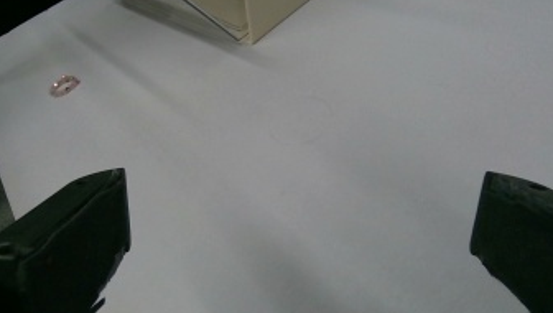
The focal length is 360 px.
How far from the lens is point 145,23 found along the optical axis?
1.185ft

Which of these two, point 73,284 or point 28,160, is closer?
point 73,284

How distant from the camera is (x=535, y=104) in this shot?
176 mm

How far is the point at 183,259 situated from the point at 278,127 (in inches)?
3.61

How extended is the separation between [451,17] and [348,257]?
0.580 feet

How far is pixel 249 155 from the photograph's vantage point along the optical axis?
0.21m

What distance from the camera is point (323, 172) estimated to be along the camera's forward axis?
0.607 ft

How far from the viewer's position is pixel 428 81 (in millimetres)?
205

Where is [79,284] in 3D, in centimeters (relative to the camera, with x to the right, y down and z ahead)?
(-3.7, 2.4, 6.5)

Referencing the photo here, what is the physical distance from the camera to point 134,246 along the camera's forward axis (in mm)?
188

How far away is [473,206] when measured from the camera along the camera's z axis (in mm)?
153

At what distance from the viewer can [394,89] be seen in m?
0.21

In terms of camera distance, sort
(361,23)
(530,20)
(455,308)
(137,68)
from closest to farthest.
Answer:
(455,308) < (530,20) < (361,23) < (137,68)

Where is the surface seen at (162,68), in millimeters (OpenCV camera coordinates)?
(-96, -74, 295)

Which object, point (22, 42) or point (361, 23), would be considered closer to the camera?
point (361, 23)

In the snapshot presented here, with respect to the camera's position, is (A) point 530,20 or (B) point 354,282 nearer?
(B) point 354,282

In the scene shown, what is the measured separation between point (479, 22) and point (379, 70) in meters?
0.07

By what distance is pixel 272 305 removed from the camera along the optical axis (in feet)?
0.49

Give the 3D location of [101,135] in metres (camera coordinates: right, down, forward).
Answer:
(-0.130, -0.015, 0.259)

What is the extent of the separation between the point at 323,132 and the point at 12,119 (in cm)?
29.0

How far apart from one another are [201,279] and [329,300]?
0.06m

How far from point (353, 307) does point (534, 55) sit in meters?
0.17

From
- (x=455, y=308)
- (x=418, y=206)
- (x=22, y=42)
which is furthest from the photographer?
(x=22, y=42)
